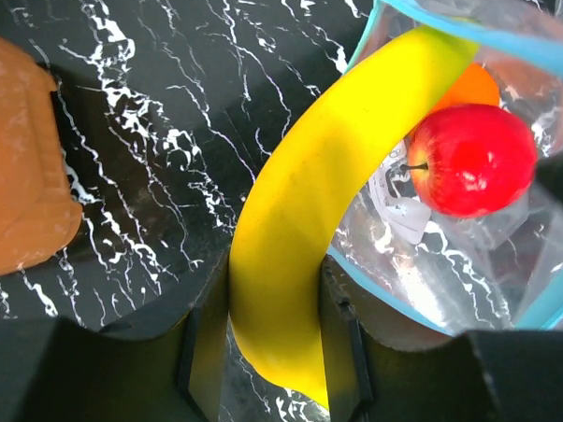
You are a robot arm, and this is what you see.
Prompt: Range to point (201, 233)? Reply in plain English.
Response: Around 39.3 cm.

Prompt: I need to know which is nearer the camera, point (542, 96) or point (163, 64). Reply in plain English.
Response: It looks like point (542, 96) is nearer.

Prompt: Using depth, how far is point (201, 233) from point (370, 372)? Reply in plain English.
Response: My estimate is 34.5 cm.

Prompt: distance from camera to point (285, 71)? Reply in plain English.
Response: Looks like 37.0 cm.

Prompt: Guess how far point (368, 175) is from the lens. Reply in plain English.
Response: Looks like 12.6 cm.

